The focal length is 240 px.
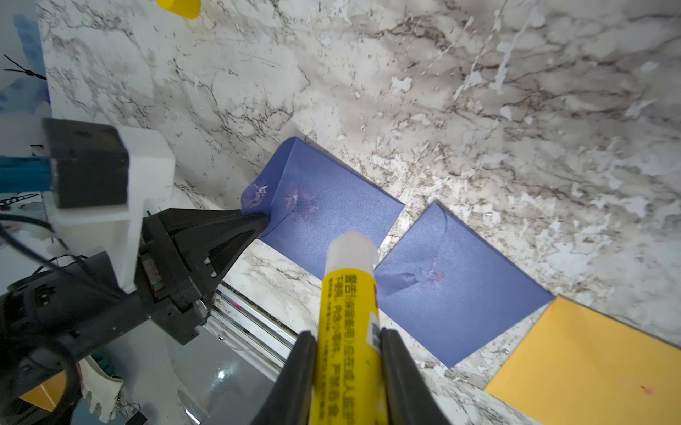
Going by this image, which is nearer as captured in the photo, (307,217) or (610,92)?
(610,92)

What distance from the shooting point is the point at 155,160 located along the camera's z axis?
0.112 metres

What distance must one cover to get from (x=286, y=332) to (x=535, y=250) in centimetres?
26.7

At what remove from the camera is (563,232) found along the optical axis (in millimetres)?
163

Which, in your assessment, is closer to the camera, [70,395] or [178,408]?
[70,395]

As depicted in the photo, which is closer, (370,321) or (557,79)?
(370,321)

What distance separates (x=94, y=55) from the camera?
0.936 ft

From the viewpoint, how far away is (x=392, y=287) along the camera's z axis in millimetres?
221

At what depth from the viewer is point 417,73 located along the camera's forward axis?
0.170 metres

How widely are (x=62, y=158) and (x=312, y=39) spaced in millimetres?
168

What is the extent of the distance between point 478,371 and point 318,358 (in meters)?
0.217

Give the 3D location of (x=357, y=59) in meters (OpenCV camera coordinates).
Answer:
(0.012, -0.108, 0.181)

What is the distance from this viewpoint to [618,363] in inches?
6.75

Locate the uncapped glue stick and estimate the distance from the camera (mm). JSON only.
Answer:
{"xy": [347, 293], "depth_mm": 81}

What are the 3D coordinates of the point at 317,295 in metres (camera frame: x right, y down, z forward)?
(-0.027, 0.087, 0.261)

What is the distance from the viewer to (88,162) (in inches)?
4.02

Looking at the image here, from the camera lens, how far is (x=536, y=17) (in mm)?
140

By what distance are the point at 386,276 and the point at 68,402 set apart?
0.718 ft
